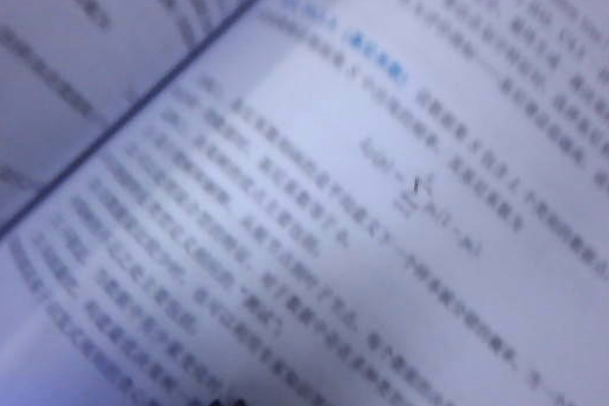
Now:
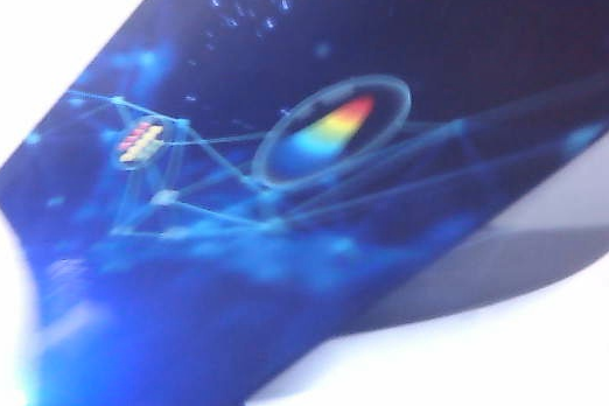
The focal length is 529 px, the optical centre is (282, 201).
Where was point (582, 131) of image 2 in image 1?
out of view
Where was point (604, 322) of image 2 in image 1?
out of view
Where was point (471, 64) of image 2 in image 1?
out of view
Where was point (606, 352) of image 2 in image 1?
out of view
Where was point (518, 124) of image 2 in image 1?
out of view
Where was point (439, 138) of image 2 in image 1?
out of view
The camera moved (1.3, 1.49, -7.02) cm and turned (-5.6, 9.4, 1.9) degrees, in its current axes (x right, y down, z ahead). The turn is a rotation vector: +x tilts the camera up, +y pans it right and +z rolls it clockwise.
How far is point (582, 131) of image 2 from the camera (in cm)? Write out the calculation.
Match in image 1: out of view, so can't triangulate
Depth ≈ 19.5 cm
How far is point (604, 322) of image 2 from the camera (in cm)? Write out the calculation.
Match in image 1: out of view, so can't triangulate
Depth ≈ 20.0 cm
